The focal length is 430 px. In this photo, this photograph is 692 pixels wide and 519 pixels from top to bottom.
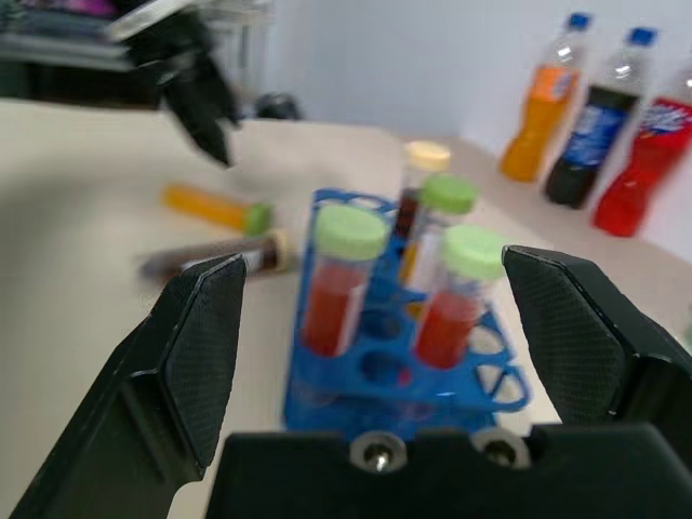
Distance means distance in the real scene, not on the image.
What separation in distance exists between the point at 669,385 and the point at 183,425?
72mm

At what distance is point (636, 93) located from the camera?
54.3cm

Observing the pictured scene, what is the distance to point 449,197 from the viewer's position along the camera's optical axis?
24.5 cm

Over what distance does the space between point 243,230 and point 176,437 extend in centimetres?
32.2

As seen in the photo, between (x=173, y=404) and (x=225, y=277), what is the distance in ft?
0.102

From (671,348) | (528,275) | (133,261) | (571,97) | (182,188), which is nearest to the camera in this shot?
(671,348)

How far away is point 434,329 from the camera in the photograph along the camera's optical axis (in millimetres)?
211

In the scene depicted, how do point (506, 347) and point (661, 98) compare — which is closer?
point (506, 347)

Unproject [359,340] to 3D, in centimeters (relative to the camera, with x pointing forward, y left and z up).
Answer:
(22.6, -0.9, -4.3)

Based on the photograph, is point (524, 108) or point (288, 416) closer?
point (288, 416)

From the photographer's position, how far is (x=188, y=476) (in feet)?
0.231

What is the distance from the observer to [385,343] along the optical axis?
229 mm

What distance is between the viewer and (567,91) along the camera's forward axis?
618mm

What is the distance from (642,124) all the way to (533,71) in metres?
0.229

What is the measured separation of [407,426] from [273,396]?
0.078 m

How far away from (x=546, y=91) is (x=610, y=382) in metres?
0.672

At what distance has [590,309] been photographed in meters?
0.070

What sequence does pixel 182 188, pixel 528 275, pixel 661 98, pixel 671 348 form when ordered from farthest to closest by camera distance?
pixel 661 98, pixel 182 188, pixel 528 275, pixel 671 348

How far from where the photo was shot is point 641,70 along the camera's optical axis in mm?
535

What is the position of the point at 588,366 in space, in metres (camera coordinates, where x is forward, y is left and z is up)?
(0.070, -0.041, -0.018)

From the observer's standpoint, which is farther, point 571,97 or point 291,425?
point 571,97

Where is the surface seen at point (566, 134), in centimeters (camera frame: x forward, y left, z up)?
(65.8, -34.9, 19.4)

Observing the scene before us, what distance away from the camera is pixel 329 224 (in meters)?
0.185
